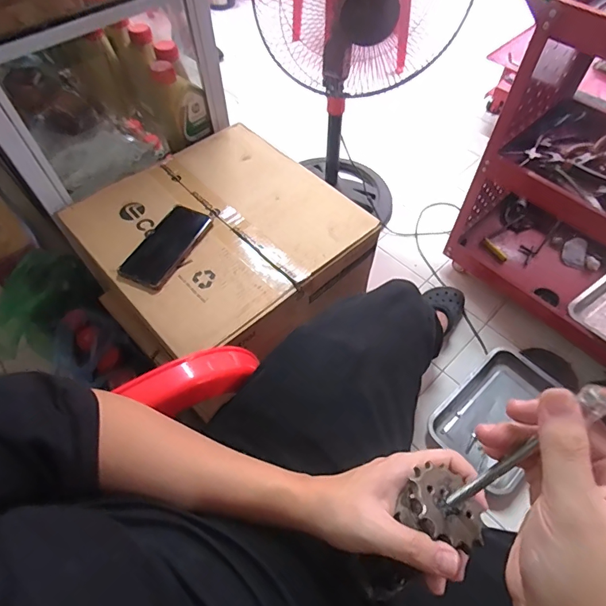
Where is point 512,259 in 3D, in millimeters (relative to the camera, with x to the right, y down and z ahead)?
(615, -127, 1225)

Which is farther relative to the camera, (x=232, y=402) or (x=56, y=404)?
(x=232, y=402)

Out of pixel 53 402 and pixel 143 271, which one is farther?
pixel 143 271

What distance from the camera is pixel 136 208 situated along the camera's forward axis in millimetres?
751

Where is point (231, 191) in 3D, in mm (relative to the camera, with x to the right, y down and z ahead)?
(-133, -208, 779)

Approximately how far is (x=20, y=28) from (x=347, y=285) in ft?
2.05

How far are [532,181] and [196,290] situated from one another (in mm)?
1124

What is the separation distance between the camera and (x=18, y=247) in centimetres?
116.2

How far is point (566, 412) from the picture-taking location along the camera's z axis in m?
0.21

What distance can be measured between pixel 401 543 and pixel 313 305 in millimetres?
482

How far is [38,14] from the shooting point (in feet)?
1.94

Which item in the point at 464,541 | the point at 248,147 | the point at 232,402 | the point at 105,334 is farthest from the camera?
the point at 105,334

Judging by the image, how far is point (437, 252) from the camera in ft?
4.36

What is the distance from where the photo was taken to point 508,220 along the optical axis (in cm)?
128.4

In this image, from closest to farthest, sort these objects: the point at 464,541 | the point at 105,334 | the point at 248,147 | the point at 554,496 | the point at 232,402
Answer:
the point at 554,496 → the point at 464,541 → the point at 232,402 → the point at 248,147 → the point at 105,334

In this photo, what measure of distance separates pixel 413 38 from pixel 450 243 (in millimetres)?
1430

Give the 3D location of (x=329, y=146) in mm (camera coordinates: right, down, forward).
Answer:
(82, -478, 1269)

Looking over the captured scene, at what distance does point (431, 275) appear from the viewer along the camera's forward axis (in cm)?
128.0

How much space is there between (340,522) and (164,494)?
0.13 m

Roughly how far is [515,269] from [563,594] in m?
1.16

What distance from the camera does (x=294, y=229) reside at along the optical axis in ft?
2.34

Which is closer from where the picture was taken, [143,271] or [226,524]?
[226,524]

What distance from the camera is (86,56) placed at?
943mm
